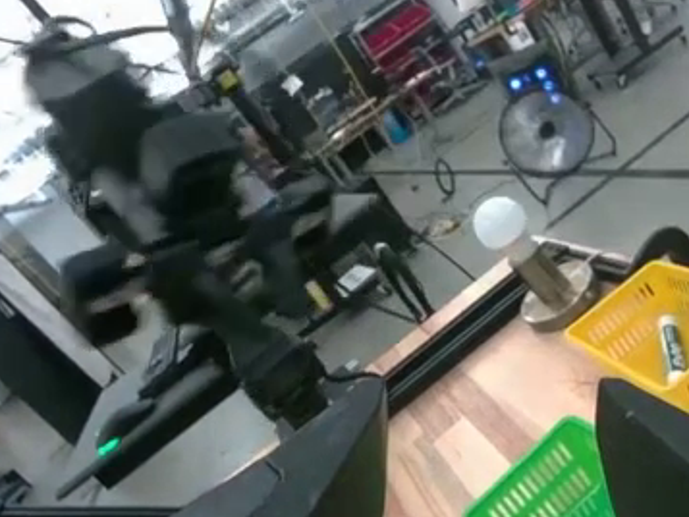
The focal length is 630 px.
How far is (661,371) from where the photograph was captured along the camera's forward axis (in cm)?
49.9

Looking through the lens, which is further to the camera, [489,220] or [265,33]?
[265,33]

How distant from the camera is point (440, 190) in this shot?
14.667ft

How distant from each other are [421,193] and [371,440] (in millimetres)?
4545

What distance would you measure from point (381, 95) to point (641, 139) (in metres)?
1.969

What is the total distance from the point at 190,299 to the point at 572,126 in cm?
345.4

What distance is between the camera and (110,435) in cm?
119.1

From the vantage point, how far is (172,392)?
3.943ft

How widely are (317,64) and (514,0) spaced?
4.733ft

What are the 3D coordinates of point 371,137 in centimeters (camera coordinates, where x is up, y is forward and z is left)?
(90.6, 479.2, -22.1)

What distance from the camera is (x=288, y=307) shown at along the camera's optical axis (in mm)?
410

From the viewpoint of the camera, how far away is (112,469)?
1.160 meters

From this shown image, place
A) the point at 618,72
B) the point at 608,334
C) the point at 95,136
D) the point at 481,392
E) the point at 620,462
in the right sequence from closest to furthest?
the point at 620,462
the point at 95,136
the point at 608,334
the point at 481,392
the point at 618,72

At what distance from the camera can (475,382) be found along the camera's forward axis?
684 millimetres

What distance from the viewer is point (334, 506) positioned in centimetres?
7.0

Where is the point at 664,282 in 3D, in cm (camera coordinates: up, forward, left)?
(-2.2, 54.0, -29.5)

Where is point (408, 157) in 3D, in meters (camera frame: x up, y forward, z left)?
(0.774, 4.829, -0.503)

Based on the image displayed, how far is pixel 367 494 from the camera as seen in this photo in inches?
3.34

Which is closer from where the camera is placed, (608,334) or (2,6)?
(608,334)

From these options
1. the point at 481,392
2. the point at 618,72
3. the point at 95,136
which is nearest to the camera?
the point at 95,136

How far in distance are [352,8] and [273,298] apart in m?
4.426

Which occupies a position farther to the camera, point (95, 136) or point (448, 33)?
point (448, 33)

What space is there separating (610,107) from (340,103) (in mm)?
1880
